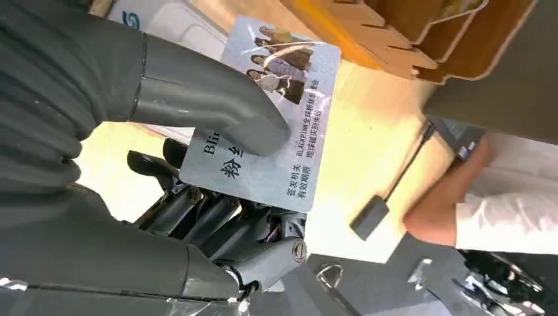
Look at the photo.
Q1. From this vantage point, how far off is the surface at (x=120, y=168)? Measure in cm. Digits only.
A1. 27.5

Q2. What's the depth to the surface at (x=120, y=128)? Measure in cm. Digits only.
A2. 25.9

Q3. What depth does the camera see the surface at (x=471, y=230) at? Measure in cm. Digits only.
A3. 54.9

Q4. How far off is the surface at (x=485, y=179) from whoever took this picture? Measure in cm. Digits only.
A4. 60.6

